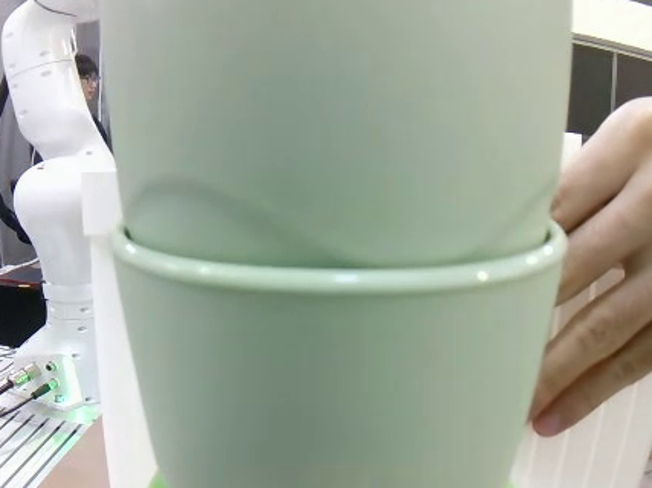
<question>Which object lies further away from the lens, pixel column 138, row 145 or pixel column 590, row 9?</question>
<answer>Pixel column 590, row 9</answer>
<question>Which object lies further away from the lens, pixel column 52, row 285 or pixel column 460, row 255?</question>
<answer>Pixel column 52, row 285</answer>
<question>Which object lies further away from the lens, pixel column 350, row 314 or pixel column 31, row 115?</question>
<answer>Pixel column 31, row 115</answer>
